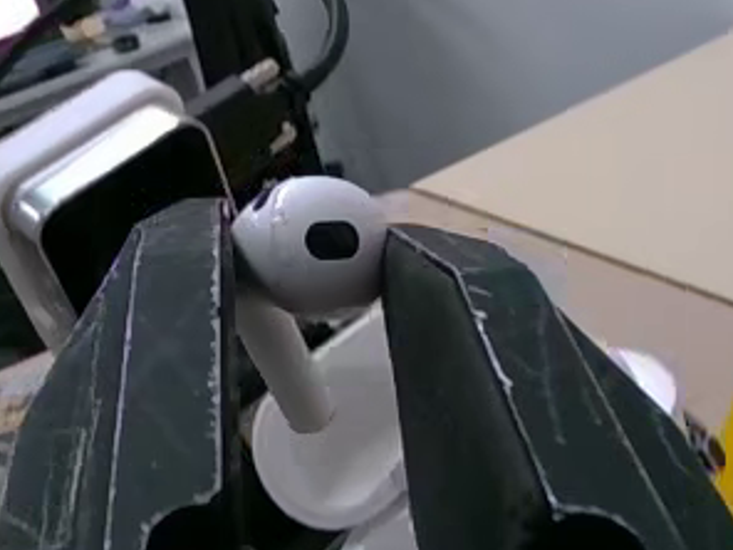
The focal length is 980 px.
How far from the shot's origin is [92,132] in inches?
7.51

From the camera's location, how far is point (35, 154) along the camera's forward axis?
0.187 metres

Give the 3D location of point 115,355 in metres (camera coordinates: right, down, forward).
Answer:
(-0.018, 0.006, 0.068)

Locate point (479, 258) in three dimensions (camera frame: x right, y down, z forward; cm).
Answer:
(0.9, -0.2, 8.5)

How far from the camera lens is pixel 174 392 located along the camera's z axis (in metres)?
0.065

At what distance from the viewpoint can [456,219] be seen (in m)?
0.724

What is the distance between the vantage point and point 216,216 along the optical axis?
0.092 meters

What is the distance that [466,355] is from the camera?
7.4cm

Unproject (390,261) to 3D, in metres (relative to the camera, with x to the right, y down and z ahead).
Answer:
(0.002, -0.002, 0.099)

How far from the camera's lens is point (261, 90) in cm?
21.5

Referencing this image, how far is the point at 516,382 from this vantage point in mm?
70

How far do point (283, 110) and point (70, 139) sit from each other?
0.052 metres

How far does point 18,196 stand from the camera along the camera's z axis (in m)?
0.184
